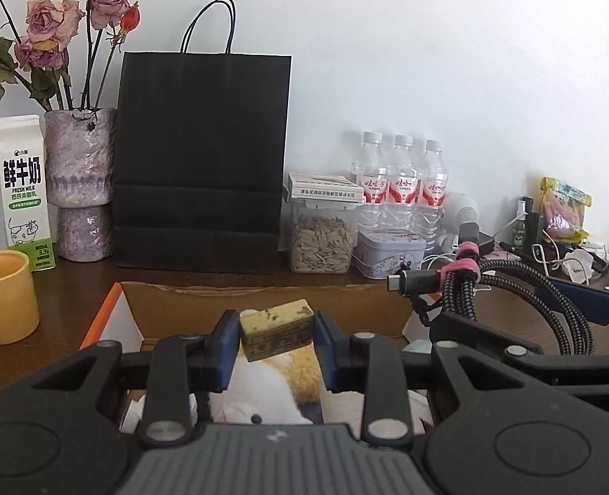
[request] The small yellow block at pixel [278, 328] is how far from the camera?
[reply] The range from the camera to the small yellow block at pixel [278, 328] is 5.5 inches.
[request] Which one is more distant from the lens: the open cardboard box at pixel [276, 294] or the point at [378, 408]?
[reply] Of the pair the open cardboard box at pixel [276, 294] and the point at [378, 408], the one farther out is the open cardboard box at pixel [276, 294].
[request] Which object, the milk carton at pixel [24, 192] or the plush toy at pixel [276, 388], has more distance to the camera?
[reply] Comparing the plush toy at pixel [276, 388] and the milk carton at pixel [24, 192], the more distant object is the milk carton.
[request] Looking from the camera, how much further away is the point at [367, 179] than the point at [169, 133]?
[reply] Along the optical axis, the point at [367, 179] lies beyond the point at [169, 133] by 5.7 inches.
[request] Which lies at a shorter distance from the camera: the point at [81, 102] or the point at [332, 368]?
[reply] The nearer to the camera, of the point at [81, 102] and the point at [332, 368], is the point at [332, 368].
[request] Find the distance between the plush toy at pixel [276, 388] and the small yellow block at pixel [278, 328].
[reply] From the plush toy at pixel [276, 388] to the small yellow block at pixel [278, 328] it is 4.3 inches.
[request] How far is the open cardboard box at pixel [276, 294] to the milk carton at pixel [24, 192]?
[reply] A straight line from the open cardboard box at pixel [276, 294] to the milk carton at pixel [24, 192] would be 15.4 inches long.
